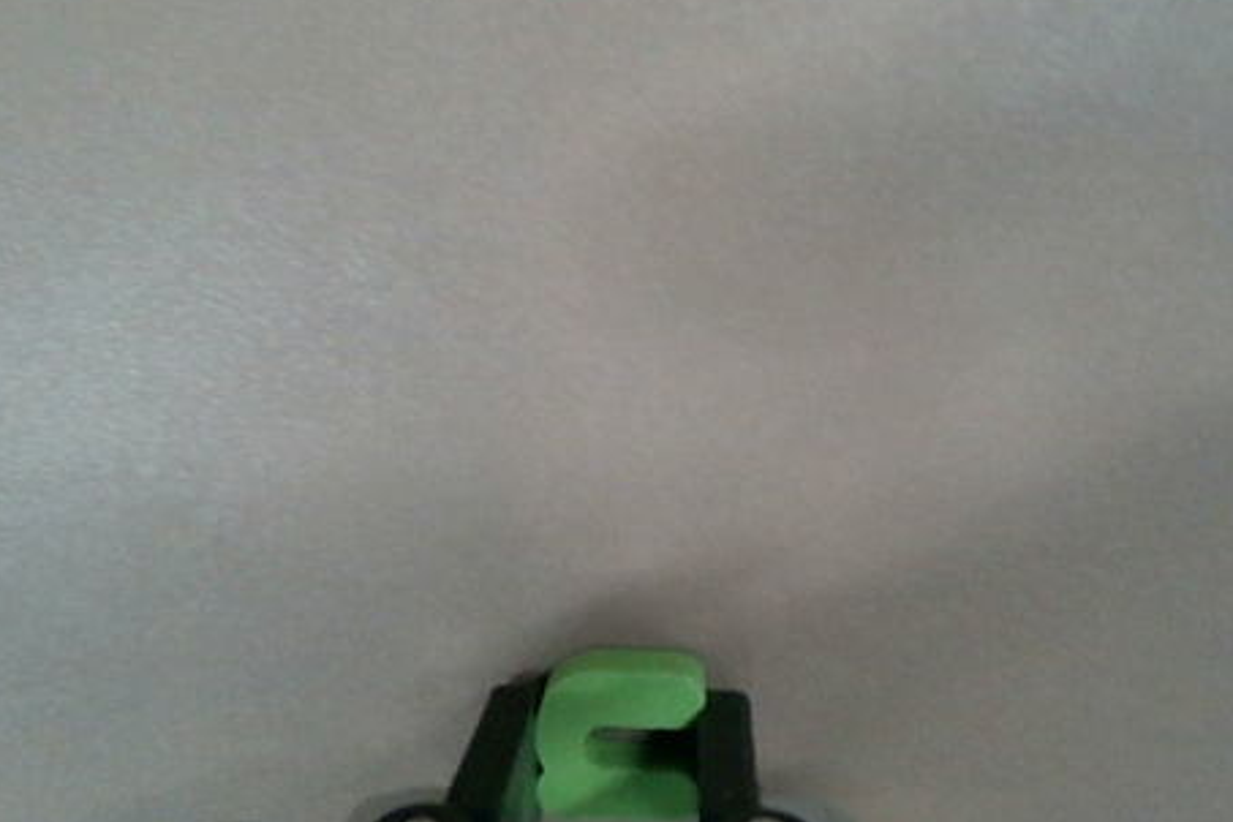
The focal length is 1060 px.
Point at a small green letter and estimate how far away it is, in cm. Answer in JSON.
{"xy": [619, 725], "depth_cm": 14.8}
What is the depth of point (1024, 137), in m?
0.14
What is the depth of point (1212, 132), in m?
0.14
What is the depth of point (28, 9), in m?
0.14
